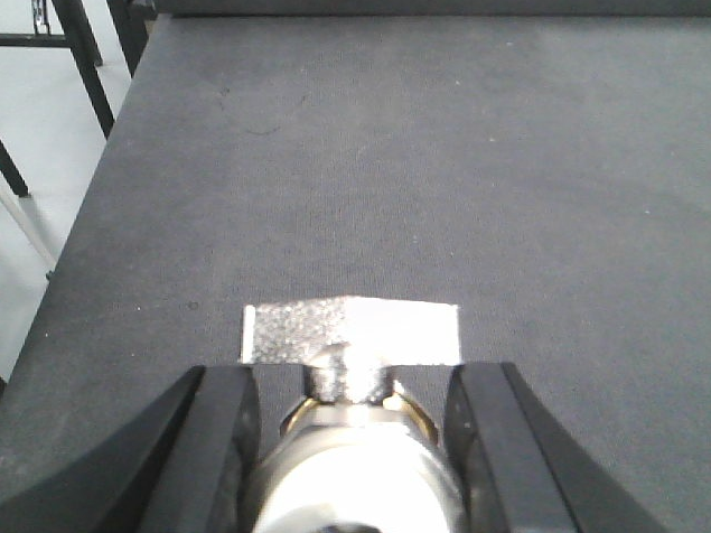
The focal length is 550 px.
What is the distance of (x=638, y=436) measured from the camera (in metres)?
0.408

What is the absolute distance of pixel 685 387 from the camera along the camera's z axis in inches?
16.91

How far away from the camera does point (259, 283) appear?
47.9 centimetres

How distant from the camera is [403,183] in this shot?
1.817ft

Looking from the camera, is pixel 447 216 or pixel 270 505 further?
pixel 447 216

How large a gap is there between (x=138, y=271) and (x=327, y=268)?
0.548 ft

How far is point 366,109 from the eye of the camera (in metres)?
0.654

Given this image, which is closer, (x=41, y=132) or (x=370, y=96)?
(x=370, y=96)

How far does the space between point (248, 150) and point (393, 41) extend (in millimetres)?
298

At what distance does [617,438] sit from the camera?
409 millimetres

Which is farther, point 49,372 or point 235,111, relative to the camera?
point 235,111

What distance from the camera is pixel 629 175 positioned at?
0.616 metres

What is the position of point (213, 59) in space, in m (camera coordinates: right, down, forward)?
(-0.190, -0.276, 0.727)

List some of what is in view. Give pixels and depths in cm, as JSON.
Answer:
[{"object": "belt", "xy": [446, 166], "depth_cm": 56.8}, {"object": "silver valve", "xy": [351, 332], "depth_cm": 11.1}]

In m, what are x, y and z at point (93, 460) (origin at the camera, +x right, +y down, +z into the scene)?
(-0.038, 0.028, 0.082)

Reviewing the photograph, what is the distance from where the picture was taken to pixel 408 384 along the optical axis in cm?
42.7

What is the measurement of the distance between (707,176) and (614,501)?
0.550 metres

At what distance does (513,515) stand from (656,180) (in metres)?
0.625
